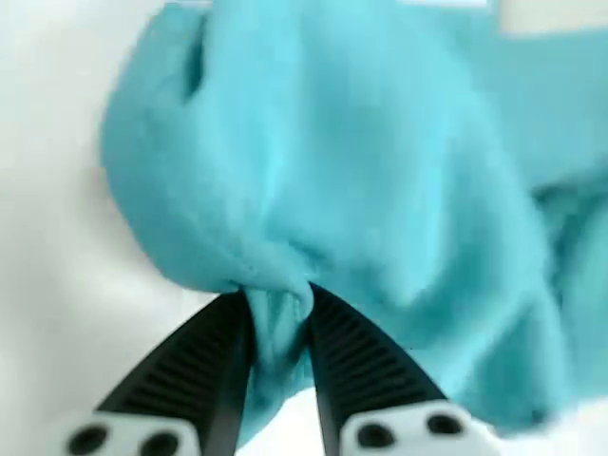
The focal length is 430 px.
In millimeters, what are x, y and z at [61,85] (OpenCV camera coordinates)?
(-77, -45, 138)

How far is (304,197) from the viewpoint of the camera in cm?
14.4

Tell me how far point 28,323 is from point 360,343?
0.138 metres

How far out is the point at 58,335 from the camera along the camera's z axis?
0.556ft

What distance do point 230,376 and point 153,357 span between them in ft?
0.057

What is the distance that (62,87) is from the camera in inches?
5.43

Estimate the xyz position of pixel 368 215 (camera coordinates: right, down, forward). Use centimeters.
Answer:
(2.2, -0.4, 14.6)

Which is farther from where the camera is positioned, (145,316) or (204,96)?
(145,316)

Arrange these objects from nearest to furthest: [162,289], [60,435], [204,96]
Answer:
[60,435] → [204,96] → [162,289]

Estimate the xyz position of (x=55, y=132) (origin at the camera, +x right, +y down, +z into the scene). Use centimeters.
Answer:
(-8.2, -3.2, 14.4)

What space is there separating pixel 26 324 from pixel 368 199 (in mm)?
140

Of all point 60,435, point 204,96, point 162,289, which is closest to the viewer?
point 60,435

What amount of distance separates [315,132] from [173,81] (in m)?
0.047

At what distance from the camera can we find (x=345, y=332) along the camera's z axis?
0.349 ft

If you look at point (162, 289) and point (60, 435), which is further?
point (162, 289)

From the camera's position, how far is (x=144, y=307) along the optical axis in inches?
6.50

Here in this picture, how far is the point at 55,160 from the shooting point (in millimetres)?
147

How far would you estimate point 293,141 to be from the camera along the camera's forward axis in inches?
5.64

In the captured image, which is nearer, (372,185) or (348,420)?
(348,420)

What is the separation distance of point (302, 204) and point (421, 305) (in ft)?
0.188

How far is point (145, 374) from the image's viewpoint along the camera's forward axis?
0.089 metres

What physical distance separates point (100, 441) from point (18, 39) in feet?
0.397

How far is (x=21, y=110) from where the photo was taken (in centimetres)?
14.0
